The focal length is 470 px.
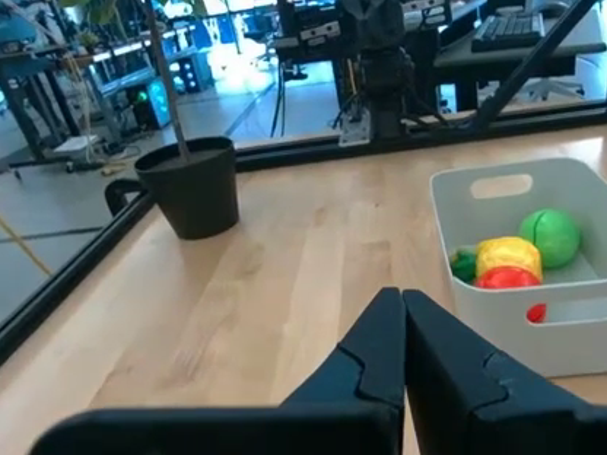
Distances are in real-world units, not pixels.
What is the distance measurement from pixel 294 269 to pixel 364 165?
286 mm

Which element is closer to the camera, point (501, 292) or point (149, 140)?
point (501, 292)

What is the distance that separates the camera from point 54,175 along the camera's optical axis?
434.9cm

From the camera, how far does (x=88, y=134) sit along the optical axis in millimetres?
4670

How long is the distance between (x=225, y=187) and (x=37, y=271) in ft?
8.24

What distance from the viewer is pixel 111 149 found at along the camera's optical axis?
4675 mm

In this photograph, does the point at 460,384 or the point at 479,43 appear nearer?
the point at 460,384

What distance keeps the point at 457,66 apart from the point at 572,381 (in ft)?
2.87

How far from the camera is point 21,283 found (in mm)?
2615

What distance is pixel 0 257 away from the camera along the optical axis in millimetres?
2954

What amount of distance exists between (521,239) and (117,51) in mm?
5262

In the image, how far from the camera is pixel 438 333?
0.08 metres

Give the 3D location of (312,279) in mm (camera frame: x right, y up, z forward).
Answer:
(11, -51, 469)

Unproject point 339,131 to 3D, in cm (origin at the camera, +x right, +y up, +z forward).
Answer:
(6.6, 17.2, 85.0)

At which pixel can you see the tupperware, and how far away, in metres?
[593, 336], 0.267 metres

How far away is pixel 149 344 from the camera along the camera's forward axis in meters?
0.43

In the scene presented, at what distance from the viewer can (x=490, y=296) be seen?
26.7cm
